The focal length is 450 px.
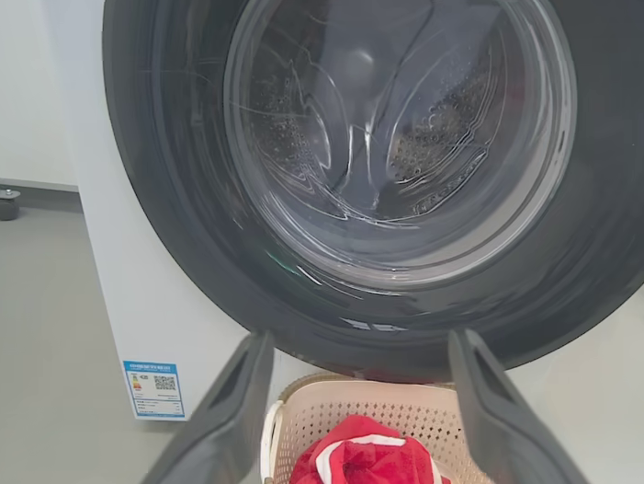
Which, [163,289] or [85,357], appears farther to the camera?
[85,357]

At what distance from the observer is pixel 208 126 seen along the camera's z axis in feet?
1.388

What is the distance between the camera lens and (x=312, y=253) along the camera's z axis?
1.530 feet

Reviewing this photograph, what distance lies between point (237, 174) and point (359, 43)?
0.544ft

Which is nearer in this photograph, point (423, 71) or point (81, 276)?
point (423, 71)

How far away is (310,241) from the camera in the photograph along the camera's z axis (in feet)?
1.561

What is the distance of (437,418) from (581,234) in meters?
0.312

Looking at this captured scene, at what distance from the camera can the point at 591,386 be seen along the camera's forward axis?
2.548ft

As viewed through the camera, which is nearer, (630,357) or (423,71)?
(423,71)

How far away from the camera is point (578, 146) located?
1.254 feet

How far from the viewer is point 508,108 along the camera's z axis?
16.79 inches

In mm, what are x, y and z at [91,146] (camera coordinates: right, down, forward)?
(-211, -86, 431)

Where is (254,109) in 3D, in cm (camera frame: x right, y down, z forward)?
(-6.2, -12.2, 43.3)

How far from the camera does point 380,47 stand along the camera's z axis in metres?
0.416

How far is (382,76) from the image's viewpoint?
430mm

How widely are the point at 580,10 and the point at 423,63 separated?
5.28 inches

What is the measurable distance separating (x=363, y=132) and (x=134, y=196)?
0.760 ft

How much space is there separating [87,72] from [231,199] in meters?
0.158

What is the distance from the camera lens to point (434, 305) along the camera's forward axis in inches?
17.23

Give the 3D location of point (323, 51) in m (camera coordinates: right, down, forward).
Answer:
(0.002, -0.172, 0.418)

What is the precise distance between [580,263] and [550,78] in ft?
0.541
